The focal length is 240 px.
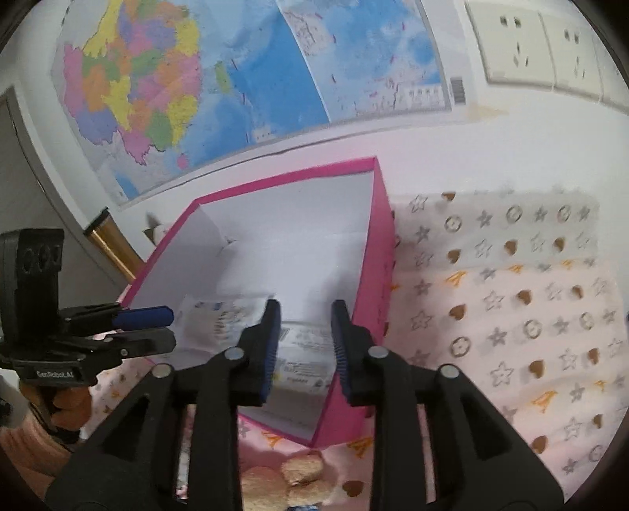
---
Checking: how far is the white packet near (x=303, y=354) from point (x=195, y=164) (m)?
Around 0.336 m.
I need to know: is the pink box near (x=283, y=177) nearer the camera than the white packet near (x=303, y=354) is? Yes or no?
No.
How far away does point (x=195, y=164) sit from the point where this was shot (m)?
Around 0.361 m.
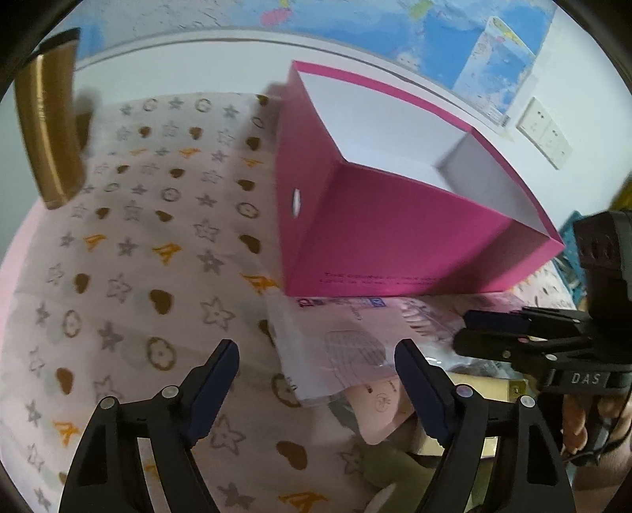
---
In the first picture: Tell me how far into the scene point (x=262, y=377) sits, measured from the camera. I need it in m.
Around 0.069 m.
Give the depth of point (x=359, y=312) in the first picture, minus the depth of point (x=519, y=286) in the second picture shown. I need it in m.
-0.132 m.
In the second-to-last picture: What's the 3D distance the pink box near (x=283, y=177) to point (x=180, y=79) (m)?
Around 0.214 m.
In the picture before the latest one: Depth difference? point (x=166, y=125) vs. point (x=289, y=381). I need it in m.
Around 0.114 m.
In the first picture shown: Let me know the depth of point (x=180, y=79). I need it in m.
Around 0.243 m.
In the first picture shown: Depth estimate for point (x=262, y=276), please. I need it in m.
Around 0.327 m.
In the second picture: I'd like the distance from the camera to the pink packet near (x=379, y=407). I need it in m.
Around 0.120 m.
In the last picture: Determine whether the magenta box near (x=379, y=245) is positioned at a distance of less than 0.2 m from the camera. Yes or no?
Yes.
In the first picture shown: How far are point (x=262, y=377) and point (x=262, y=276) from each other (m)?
Around 0.262 m.
